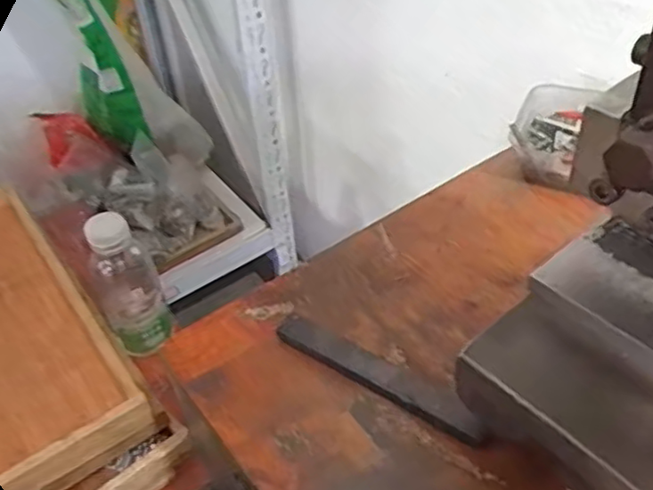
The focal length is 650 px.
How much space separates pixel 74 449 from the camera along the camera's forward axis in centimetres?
52.4

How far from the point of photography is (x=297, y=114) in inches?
43.08

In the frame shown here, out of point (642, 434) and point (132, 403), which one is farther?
point (132, 403)

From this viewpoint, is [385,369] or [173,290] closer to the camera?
[385,369]

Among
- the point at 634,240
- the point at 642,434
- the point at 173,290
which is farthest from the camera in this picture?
the point at 173,290

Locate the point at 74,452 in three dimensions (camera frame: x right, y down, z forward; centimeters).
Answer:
(-20.4, 16.7, 52.6)

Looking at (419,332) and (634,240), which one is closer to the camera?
(634,240)

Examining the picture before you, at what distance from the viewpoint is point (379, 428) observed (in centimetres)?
39.8

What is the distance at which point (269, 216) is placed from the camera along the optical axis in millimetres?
1264

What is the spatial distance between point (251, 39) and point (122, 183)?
0.413 m

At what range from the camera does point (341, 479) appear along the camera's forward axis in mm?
374

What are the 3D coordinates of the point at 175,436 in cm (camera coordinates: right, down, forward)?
(-13.5, 17.2, 58.3)

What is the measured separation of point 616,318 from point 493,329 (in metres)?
0.060

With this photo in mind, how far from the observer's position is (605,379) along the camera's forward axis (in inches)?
12.13

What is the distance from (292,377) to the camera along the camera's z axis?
42.3 centimetres

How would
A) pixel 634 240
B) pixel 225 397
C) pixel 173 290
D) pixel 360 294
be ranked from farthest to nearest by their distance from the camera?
pixel 173 290 > pixel 360 294 > pixel 225 397 > pixel 634 240

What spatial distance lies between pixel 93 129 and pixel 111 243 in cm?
77.6

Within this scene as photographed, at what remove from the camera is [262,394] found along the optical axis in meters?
0.415

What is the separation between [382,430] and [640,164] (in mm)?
251

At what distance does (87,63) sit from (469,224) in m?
0.874

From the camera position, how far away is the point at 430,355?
43.6cm

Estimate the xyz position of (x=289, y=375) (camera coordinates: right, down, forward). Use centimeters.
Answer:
(-2.4, 8.5, 42.4)

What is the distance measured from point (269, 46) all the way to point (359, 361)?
73.5 centimetres
